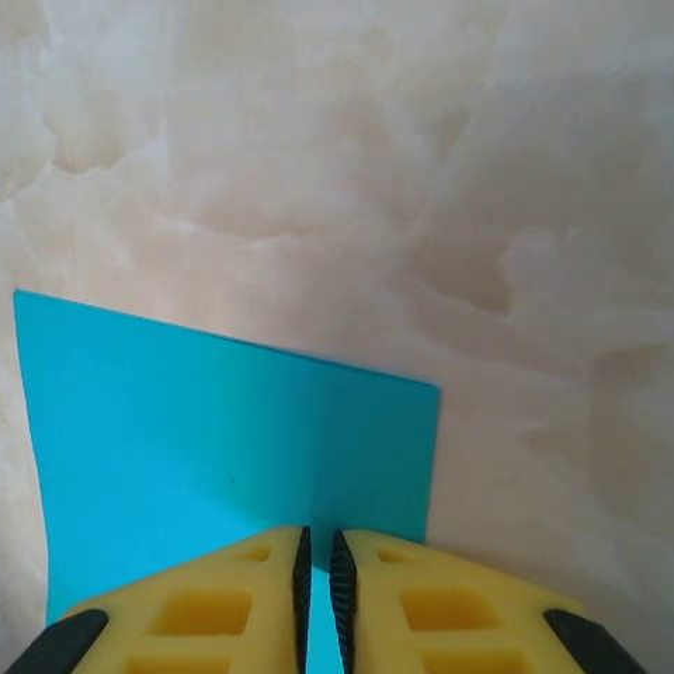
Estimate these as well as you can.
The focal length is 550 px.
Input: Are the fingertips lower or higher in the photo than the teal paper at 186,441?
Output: lower
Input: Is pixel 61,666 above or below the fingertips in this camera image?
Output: below
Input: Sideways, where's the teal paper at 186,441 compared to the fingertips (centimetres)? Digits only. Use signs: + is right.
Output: -2.7
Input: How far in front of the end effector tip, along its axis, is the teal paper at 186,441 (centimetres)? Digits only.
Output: 1.8
